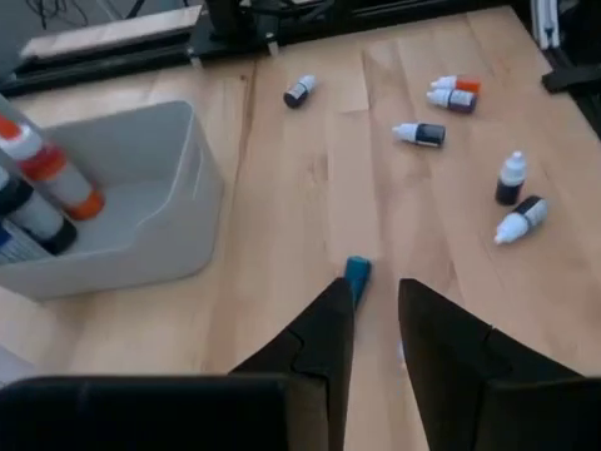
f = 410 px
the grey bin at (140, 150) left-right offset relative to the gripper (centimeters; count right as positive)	-20
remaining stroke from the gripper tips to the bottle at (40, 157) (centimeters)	24
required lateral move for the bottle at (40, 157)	left
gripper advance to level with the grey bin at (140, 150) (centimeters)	29
